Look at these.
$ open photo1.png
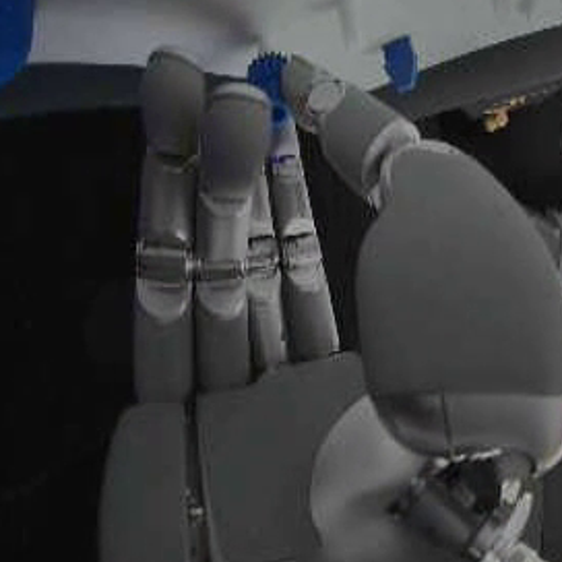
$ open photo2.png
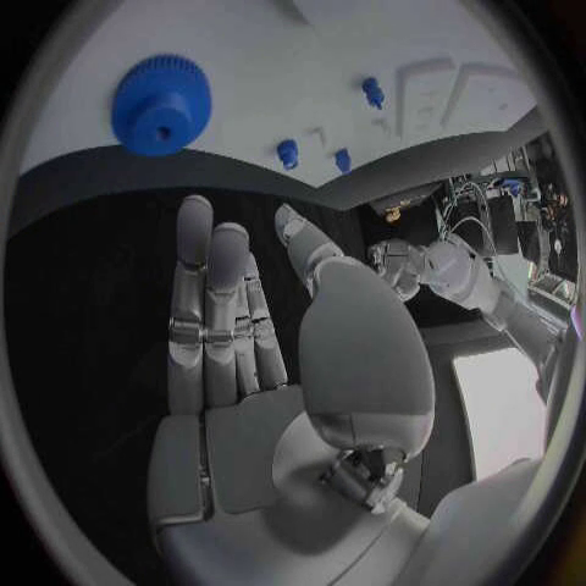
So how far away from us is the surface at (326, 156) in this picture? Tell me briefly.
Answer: 19.1 cm from the camera.
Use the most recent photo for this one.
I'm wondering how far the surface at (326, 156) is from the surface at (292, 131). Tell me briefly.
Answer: They're about 8.3 cm apart.
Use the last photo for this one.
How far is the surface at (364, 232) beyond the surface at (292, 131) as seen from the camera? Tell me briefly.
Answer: About 230.4 cm.
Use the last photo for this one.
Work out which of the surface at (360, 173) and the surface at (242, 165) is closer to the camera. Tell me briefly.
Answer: The surface at (242, 165), it seems.
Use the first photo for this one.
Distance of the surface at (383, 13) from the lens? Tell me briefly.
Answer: Depth: 9.6 cm.
